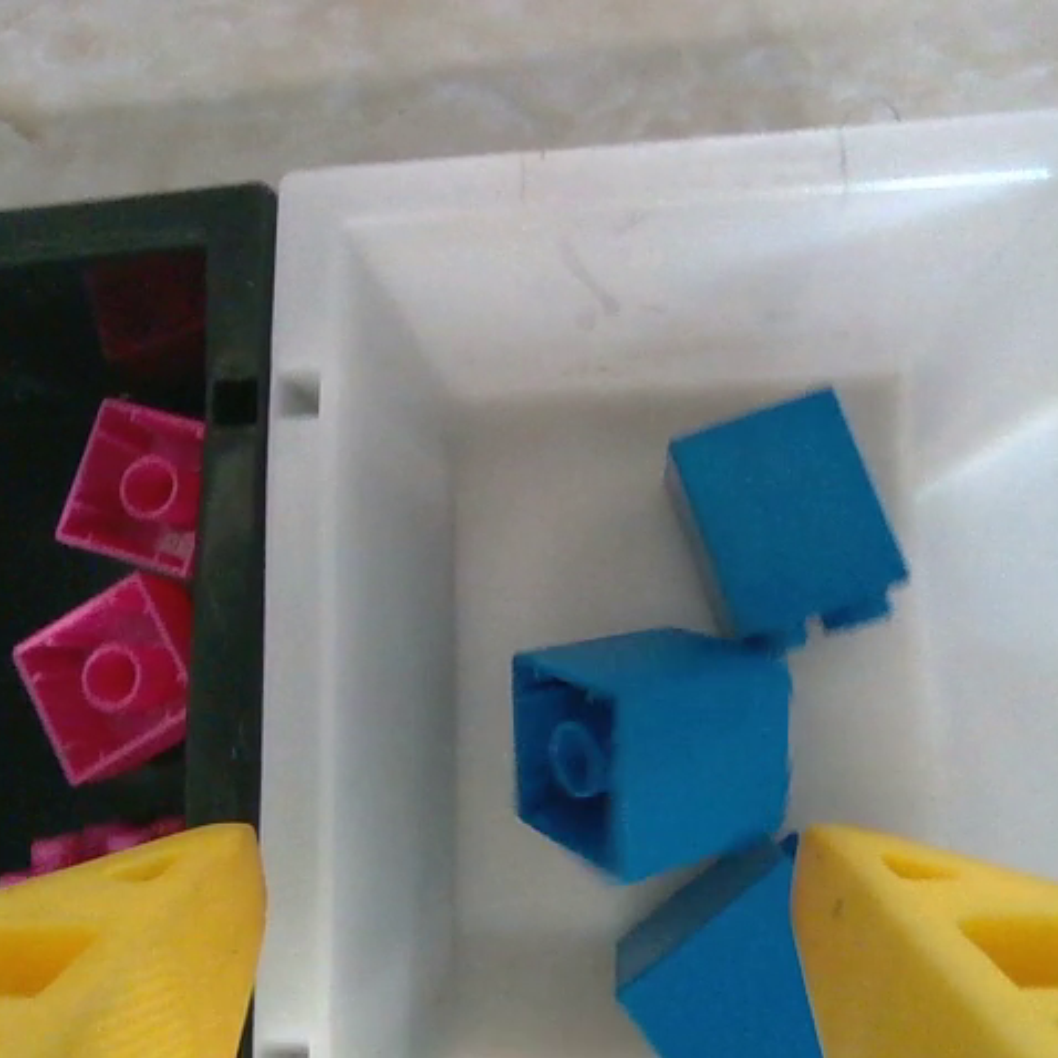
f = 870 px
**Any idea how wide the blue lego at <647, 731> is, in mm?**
Something like 48 mm.

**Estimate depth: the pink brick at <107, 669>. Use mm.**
About 180 mm from the camera.

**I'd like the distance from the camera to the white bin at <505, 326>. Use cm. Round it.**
Roughly 16 cm from the viewpoint.

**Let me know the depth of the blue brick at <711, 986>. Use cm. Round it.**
Its depth is about 15 cm.

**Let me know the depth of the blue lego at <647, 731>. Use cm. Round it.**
Looks like 15 cm.

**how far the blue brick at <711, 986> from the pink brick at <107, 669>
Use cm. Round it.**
approx 13 cm

